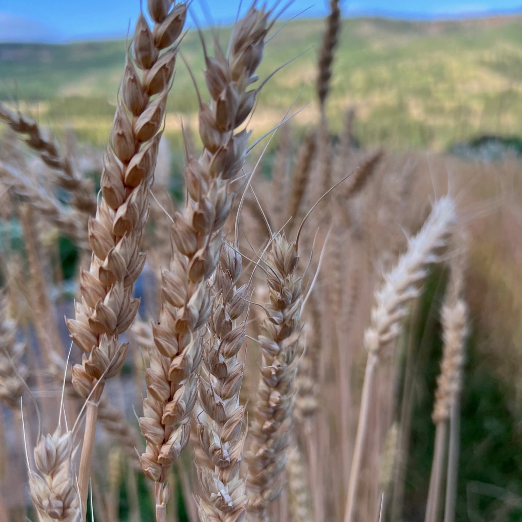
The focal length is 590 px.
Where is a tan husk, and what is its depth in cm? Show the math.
Location: (198, 248)
Edge pixels: (158, 515), (253, 7)
Size in the image = sqrt((253 - 158)^2 + (515 - 7)^2) = 517 px
Real size ≈ 10.0 cm
Distance = focal length * real size / size in the image = 590 * 10.0 / 517 = 11.4 cm
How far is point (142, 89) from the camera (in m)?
0.116
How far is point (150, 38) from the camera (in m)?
0.114
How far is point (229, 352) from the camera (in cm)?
13.2
